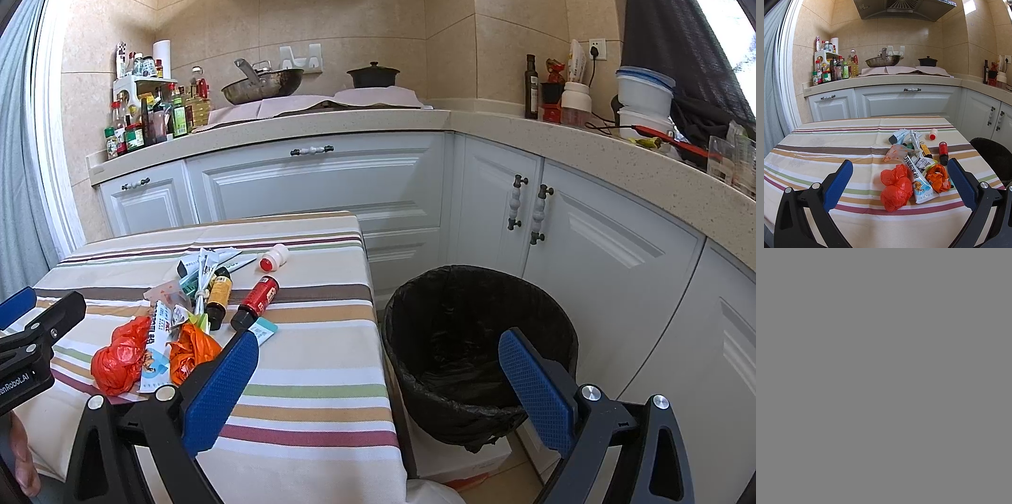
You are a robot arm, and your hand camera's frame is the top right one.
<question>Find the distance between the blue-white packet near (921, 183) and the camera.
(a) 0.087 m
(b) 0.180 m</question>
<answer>(b)</answer>
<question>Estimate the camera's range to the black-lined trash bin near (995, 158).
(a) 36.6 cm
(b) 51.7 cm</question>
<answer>(a)</answer>
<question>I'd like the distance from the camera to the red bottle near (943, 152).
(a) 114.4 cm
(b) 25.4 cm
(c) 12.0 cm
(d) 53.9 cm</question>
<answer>(b)</answer>
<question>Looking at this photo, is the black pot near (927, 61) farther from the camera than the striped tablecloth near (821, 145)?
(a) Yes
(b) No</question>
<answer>(a)</answer>
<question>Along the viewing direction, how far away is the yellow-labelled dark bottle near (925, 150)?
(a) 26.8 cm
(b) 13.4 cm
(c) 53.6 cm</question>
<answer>(a)</answer>
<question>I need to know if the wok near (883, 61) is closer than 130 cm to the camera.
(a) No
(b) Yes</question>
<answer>(b)</answer>
